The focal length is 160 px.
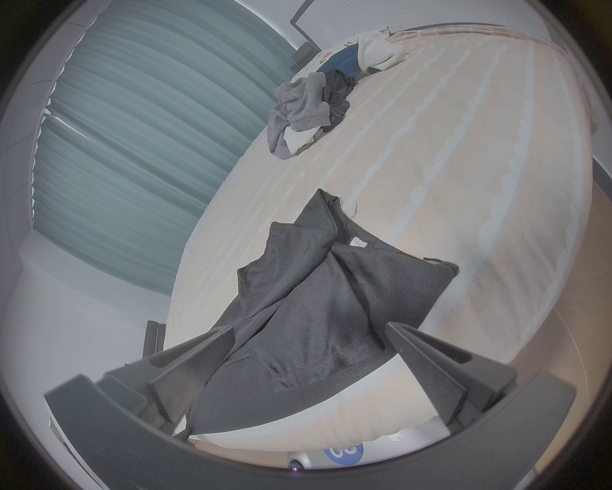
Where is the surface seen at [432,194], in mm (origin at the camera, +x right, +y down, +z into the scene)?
(123, -49, 132)

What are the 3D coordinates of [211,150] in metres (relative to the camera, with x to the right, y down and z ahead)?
(-0.845, -0.847, 1.235)

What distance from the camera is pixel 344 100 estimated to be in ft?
1.095

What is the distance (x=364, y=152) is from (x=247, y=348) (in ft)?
1.096

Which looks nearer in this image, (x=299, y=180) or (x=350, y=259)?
(x=350, y=259)

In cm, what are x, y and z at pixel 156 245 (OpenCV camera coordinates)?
(-174.4, 0.6, 151.8)

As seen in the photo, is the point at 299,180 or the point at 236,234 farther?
the point at 236,234

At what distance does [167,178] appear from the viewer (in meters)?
1.201

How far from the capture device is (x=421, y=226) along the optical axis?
0.132 m

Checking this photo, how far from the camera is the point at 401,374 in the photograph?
0.096m

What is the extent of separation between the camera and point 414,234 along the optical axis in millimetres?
134

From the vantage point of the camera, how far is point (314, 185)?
27.1cm

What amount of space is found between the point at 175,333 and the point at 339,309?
2.720 feet

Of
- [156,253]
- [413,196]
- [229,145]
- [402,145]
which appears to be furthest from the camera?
[156,253]

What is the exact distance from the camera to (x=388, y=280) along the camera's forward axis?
124 millimetres

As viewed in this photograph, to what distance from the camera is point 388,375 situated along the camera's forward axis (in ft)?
0.333

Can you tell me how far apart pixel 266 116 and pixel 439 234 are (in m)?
1.653

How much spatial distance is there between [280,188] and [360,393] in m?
0.367

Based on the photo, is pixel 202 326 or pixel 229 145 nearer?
pixel 202 326

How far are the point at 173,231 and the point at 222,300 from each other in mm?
1760

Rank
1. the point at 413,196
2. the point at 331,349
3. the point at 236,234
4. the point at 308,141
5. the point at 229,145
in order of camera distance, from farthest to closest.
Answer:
the point at 229,145 → the point at 236,234 → the point at 308,141 → the point at 413,196 → the point at 331,349

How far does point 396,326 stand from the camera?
0.259 ft

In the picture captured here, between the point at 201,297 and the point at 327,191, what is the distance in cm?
48.6
